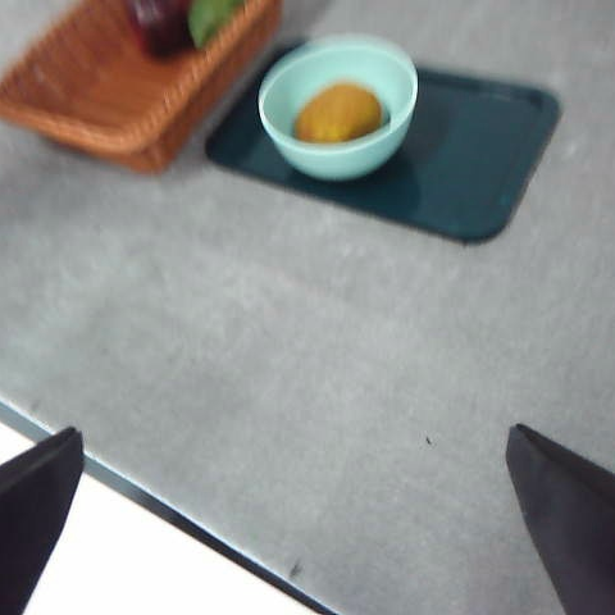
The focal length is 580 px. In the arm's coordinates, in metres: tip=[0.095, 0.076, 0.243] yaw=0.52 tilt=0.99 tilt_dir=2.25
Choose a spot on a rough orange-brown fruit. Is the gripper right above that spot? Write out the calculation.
Rough orange-brown fruit: pixel (338, 113)
Where the gripper would land: (394, 598)
Error right in the image ≈ -0.006 m
Error up in the image ≈ 0.324 m
Image right, in the arm's axes = (cos(yaw), sin(yaw)) = (cos(0.52), sin(0.52)) = (0.868, 0.497)
Image up, in the arm's axes = (-sin(yaw), cos(yaw)) = (-0.497, 0.868)
Move = error right × image right + error up × image up = -0.006 × (0.868, 0.497) + 0.324 × (-0.497, 0.868) = (-0.166, 0.278) m
New position = tip + move = (0.095, 0.076) + (-0.166, 0.278) = (-0.071, 0.354) m
Distance to move = √((-0.166)² + 0.278²) = 0.324 m
Lined up (within 0.02 m)? 0.324 ≥ 0.02, so no
